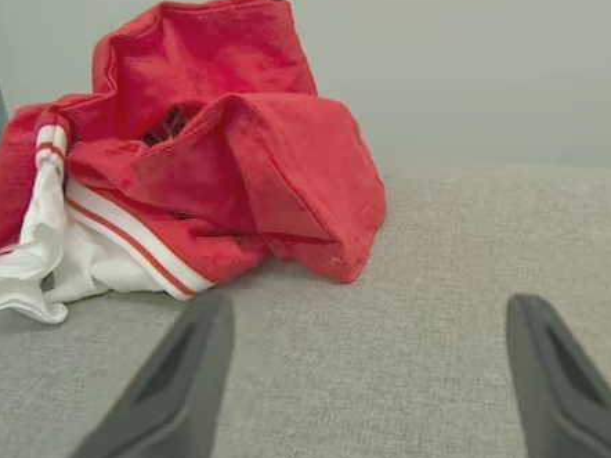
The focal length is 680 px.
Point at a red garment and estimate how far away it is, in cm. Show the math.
Location: (213, 145)
Endpoints: (143, 14), (166, 280)
Size in pixels = sqrt((166 - 143)^2 + (280 - 14)^2) = 267 px
True size: about 13.7 cm
Distance = focal length * true size / size in pixels = 680 * 13.7 / 267 = 34.9 cm
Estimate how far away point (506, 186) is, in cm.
45.2
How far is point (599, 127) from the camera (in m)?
0.73
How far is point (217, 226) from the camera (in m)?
0.34
